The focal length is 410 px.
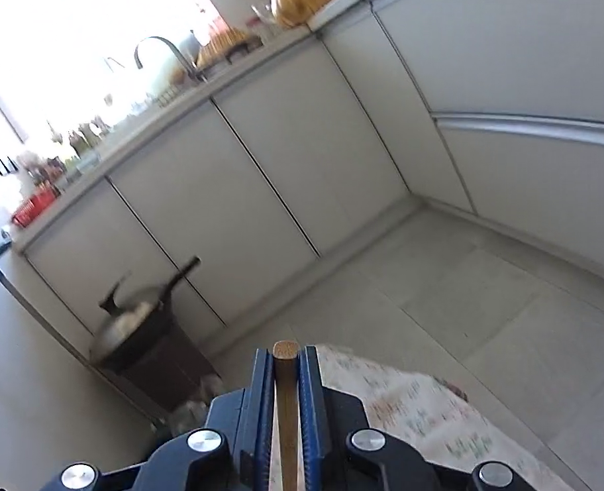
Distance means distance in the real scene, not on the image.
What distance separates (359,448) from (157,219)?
4.145ft

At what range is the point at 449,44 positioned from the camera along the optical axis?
712mm

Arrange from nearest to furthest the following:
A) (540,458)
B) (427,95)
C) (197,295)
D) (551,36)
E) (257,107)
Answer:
(551,36) < (540,458) < (427,95) < (257,107) < (197,295)

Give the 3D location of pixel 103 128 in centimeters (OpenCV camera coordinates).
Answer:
(-89.5, -54.2, 165.1)

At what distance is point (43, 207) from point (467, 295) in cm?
136.2

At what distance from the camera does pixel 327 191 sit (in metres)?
1.37

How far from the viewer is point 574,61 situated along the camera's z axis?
0.46m

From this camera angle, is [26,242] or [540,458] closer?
[540,458]

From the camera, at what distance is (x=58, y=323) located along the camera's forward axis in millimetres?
1131

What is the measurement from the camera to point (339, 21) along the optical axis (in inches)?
40.72

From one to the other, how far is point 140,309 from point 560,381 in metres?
1.04

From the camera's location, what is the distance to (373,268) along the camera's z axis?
1363mm

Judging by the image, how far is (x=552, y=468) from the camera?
0.52 metres

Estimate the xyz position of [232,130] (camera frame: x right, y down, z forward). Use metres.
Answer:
(-0.213, -0.358, 1.229)

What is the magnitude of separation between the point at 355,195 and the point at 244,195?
1.268 ft

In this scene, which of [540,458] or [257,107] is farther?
[257,107]

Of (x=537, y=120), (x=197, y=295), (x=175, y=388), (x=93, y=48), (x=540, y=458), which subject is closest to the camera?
(x=540, y=458)

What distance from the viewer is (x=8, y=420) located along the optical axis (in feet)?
2.20

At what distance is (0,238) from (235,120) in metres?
0.87

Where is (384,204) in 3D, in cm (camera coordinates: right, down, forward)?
(29.7, -14.9, 144.9)

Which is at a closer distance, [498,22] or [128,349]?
[498,22]

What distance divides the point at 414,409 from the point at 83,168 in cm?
162.0

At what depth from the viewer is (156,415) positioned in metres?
1.08
